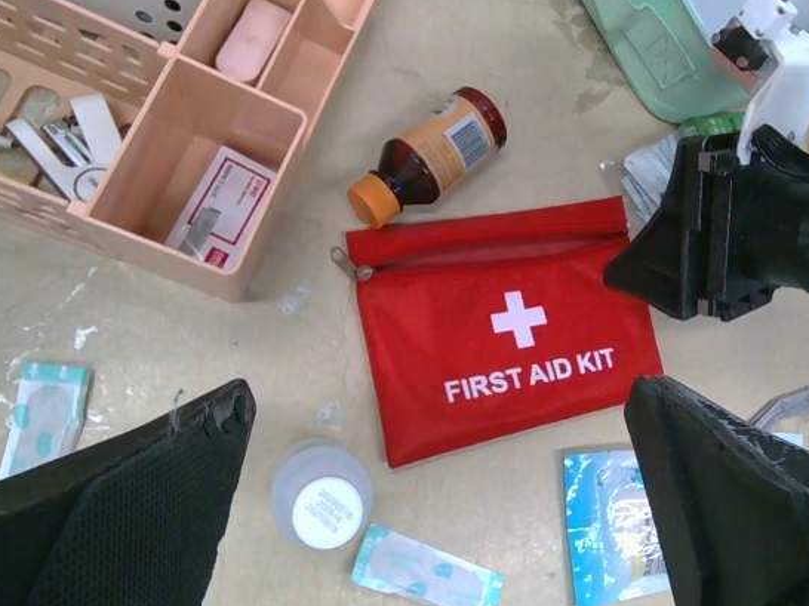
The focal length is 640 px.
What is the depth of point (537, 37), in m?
0.447
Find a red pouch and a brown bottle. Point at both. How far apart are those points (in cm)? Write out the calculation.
Red pouch: pixel (510, 345), depth ≈ 38.8 cm
Brown bottle: pixel (457, 138), depth ≈ 36.5 cm
Difference across the image ≈ 12.5 cm
Depth difference = 38.8 - 36.5 = 2.3 cm
Straight-line distance = sqrt(difference across the image^2 + depth difference^2) = sqrt(12.5^2 + 2.3^2) = 12.7 cm
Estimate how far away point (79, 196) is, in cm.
30.2
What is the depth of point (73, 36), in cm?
29.1
